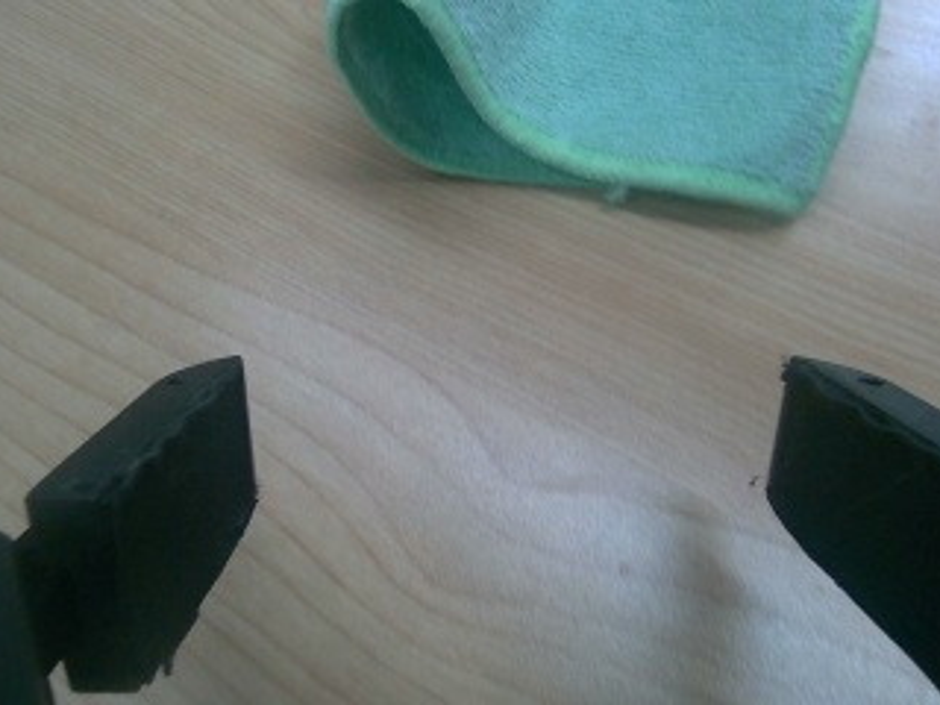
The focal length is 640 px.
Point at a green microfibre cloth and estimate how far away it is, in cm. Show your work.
Pixel: (677, 95)
Endpoints: (365, 107), (847, 107)
Apparent size = 847 - 365 = 482 px
Actual size ≈ 11.2 cm
Depth = focal length × actual size / apparent size = 640 × 11.2 / 482 = 14.9 cm
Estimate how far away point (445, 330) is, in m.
0.149
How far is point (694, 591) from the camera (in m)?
0.118
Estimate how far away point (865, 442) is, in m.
0.076
